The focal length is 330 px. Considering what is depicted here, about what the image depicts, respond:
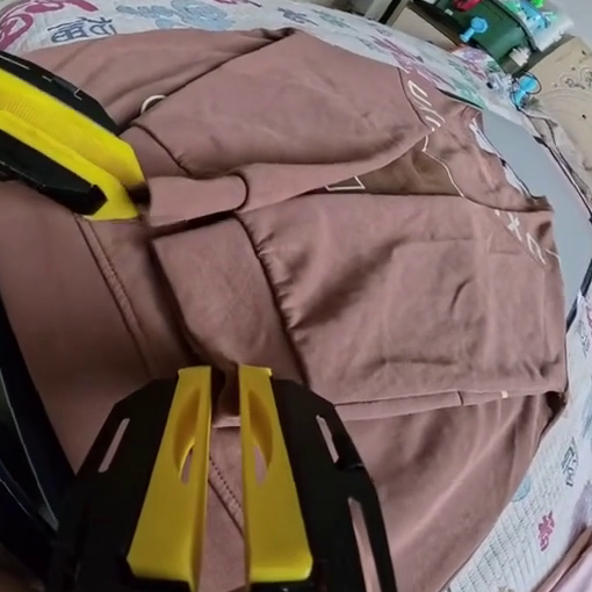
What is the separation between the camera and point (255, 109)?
1.354 ft

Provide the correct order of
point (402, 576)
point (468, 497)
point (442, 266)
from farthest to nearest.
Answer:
point (442, 266)
point (468, 497)
point (402, 576)

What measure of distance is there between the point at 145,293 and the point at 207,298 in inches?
1.96

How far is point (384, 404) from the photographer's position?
29.4cm

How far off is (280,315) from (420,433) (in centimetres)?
18.1

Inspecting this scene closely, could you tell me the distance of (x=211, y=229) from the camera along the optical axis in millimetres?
291

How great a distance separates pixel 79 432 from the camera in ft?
0.59

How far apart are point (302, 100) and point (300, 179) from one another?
0.22 m

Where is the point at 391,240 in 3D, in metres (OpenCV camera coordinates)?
(0.113, -0.067, 0.391)

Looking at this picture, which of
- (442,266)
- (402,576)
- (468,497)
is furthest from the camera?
(442,266)

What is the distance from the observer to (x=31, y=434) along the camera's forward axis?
173 millimetres

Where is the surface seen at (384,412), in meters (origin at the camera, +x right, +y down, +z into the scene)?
(0.085, 0.103, 0.289)

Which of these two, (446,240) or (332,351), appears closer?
(332,351)

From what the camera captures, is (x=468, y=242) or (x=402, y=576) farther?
(x=468, y=242)

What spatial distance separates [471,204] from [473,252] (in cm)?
12.5

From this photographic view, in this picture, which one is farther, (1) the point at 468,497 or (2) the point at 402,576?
(1) the point at 468,497

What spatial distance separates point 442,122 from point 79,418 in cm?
83.8

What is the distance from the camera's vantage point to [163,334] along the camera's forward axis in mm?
235

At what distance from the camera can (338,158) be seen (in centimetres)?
42.9

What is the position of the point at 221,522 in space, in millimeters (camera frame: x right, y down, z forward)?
(-50, 164, 196)

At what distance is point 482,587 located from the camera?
11.51 inches

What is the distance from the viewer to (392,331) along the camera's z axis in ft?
1.10

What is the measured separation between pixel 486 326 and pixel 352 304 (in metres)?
0.21
